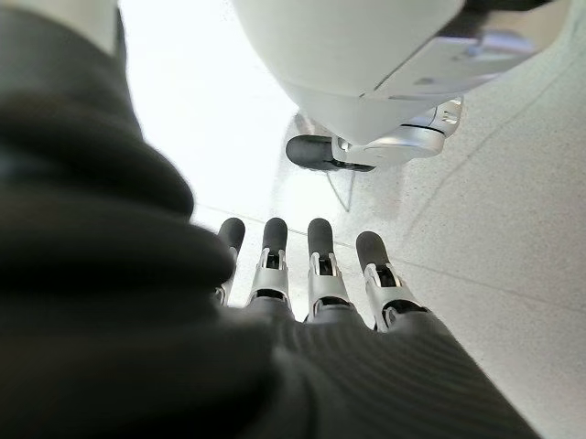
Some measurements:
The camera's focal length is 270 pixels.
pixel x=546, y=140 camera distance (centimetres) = 40
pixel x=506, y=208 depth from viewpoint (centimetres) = 41
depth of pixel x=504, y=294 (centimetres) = 42
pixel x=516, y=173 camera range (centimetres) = 40
